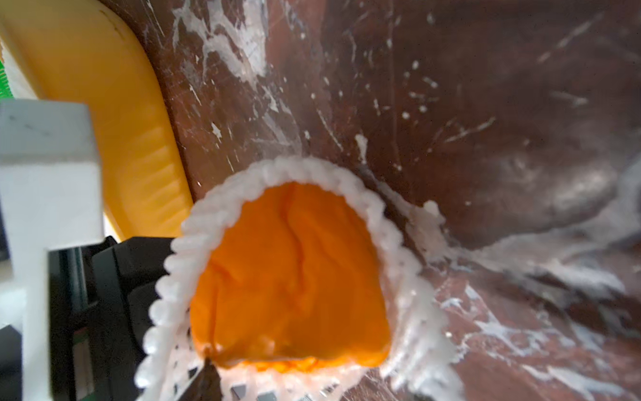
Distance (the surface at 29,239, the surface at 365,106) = 0.10 m
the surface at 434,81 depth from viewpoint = 0.08 m
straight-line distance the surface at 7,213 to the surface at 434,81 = 0.11 m
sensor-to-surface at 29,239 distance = 0.08 m
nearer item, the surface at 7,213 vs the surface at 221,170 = the surface at 7,213
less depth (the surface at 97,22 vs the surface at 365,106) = the surface at 365,106
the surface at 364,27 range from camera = 0.09 m
